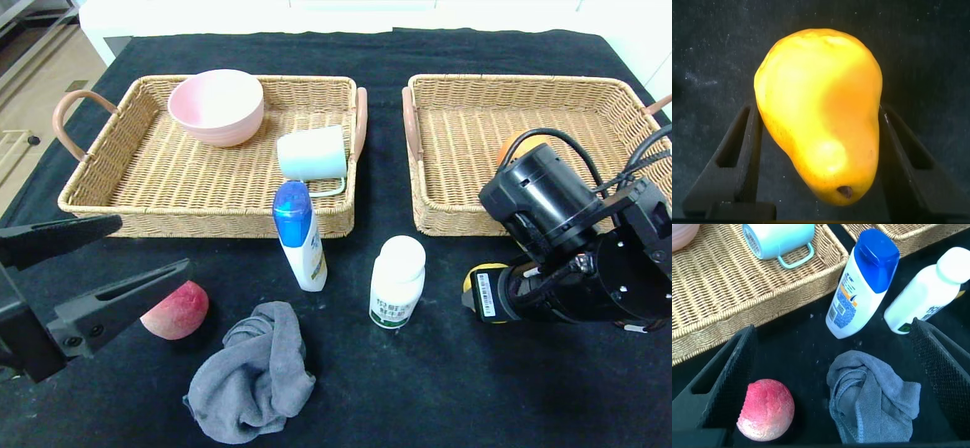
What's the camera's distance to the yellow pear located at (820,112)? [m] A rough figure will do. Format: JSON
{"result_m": 0.08}
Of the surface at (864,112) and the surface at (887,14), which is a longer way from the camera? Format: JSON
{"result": "surface at (887,14)"}
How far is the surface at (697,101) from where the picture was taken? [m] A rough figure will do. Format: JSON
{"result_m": 0.13}
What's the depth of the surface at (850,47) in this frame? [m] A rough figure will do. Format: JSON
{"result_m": 0.10}
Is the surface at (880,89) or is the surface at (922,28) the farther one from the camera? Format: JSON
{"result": "surface at (922,28)"}
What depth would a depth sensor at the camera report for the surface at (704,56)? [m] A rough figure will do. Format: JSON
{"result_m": 0.12}
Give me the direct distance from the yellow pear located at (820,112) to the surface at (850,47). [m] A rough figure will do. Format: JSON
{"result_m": 0.04}
